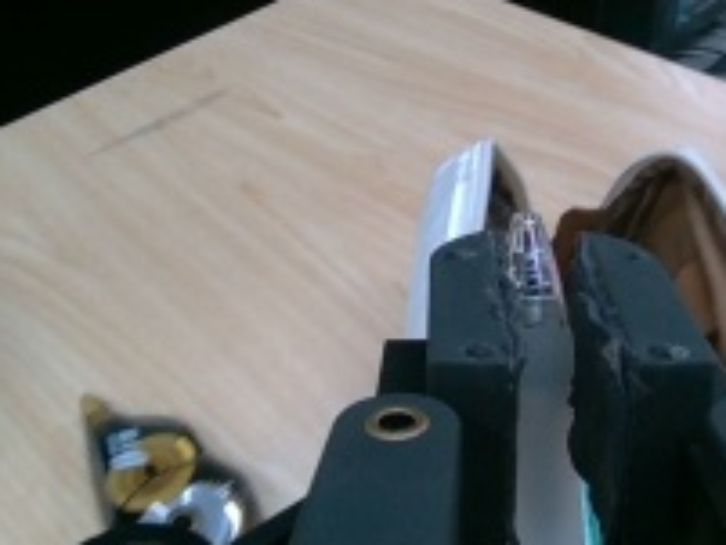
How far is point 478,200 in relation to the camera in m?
0.218

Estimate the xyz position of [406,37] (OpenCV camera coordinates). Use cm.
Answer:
(3.0, -15.7, 52.2)

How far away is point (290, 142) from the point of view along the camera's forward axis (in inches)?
17.75

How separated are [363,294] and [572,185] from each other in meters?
0.124

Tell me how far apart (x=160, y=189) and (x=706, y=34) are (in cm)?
158.6

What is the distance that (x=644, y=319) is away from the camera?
0.265ft

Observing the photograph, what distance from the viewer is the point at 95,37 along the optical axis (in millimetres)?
1096

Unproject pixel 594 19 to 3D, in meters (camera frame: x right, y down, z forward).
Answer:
(0.437, -0.478, 1.426)

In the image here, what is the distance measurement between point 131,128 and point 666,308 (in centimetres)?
44.4

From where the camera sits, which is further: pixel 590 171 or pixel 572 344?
pixel 590 171

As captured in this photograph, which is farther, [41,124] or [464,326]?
[41,124]

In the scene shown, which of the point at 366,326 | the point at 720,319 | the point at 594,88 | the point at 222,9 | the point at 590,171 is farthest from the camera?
the point at 222,9

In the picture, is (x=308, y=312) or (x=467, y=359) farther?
(x=308, y=312)

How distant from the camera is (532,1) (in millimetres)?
1462

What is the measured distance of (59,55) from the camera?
1072mm

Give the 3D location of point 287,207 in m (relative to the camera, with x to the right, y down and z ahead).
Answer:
(-0.037, -0.033, 0.410)

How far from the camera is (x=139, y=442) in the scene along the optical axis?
0.300 meters

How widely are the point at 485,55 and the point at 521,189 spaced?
0.239 metres

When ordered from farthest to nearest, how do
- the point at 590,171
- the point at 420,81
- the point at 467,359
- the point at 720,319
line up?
1. the point at 420,81
2. the point at 590,171
3. the point at 720,319
4. the point at 467,359

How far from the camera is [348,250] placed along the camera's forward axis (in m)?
0.380

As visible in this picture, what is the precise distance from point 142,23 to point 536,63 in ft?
2.653

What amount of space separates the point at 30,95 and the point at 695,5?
1243 mm

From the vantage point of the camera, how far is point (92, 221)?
16.63 inches
